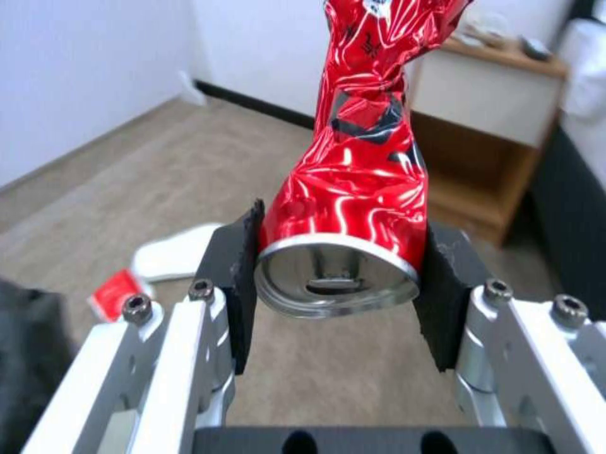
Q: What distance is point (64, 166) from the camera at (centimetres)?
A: Approximately 104.5 cm.
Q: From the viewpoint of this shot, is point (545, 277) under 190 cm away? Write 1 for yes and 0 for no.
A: 1
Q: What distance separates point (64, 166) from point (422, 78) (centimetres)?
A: It comes to 120.5 cm.
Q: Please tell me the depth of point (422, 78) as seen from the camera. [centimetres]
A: Estimated at 92.3 cm.
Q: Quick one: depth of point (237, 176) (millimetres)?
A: About 1135 mm from the camera.
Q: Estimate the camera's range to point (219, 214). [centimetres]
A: Approximately 98.0 cm.
